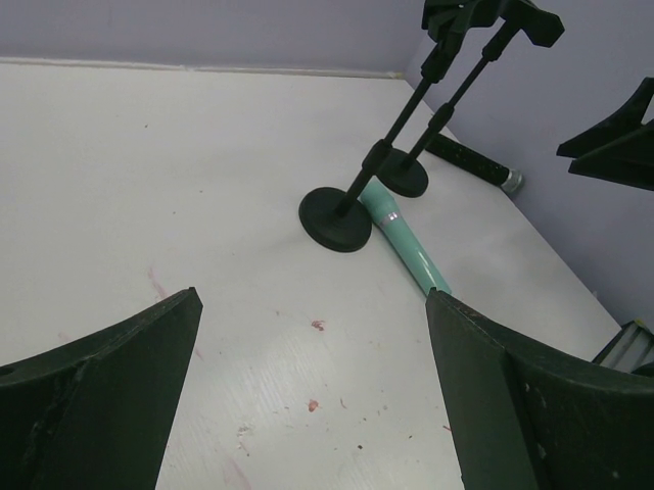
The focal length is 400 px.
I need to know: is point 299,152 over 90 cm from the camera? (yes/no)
No.
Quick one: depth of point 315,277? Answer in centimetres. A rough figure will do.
Somewhere near 51 cm.
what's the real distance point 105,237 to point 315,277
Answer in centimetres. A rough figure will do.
roughly 24 cm
